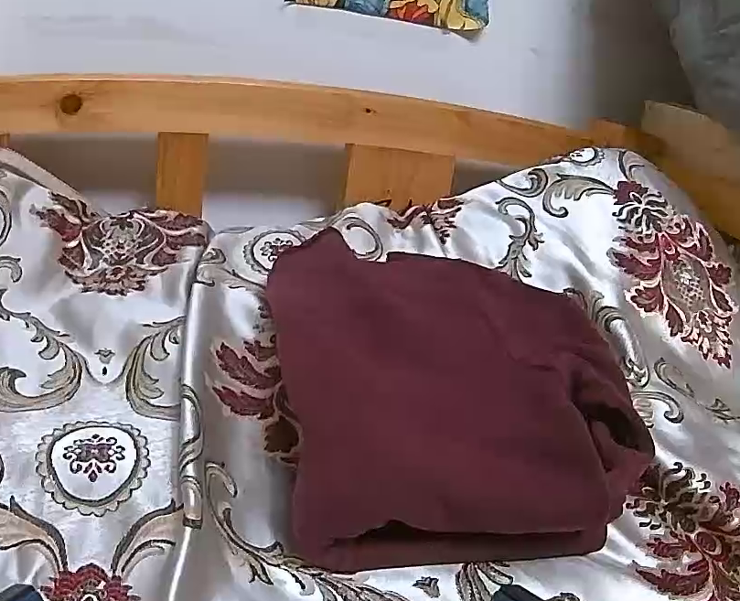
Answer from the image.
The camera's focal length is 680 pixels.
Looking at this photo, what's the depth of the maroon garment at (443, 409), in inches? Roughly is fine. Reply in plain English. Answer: The range from the camera to the maroon garment at (443, 409) is 17 in.
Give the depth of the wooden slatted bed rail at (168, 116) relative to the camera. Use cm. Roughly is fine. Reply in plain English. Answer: From the viewpoint of this photo, the wooden slatted bed rail at (168, 116) is 62 cm away.
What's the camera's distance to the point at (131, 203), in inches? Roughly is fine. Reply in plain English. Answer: The depth of the point at (131, 203) is 26 in.
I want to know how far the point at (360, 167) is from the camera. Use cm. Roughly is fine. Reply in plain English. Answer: The point at (360, 167) lies at roughly 71 cm from the camera.
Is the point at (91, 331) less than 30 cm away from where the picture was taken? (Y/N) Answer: N.
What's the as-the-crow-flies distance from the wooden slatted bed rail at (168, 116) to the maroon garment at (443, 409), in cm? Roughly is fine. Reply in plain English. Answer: Straight-line distance, the wooden slatted bed rail at (168, 116) to the maroon garment at (443, 409): 39 cm.
